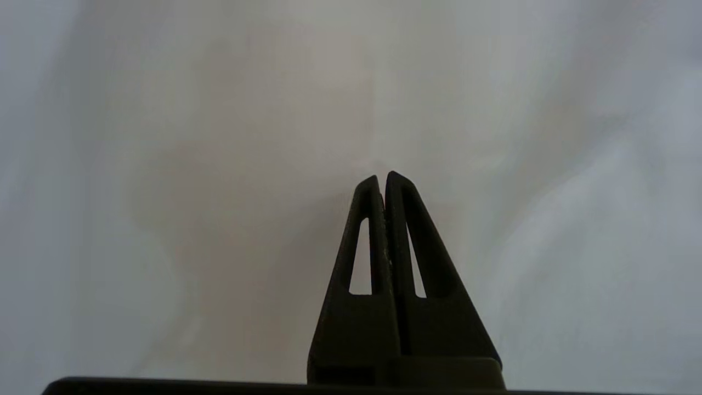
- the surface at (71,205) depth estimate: 8.5in
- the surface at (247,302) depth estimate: 7.7in
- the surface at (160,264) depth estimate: 8.0in
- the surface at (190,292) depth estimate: 7.9in
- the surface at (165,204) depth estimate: 8.1in
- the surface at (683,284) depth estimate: 6.6in
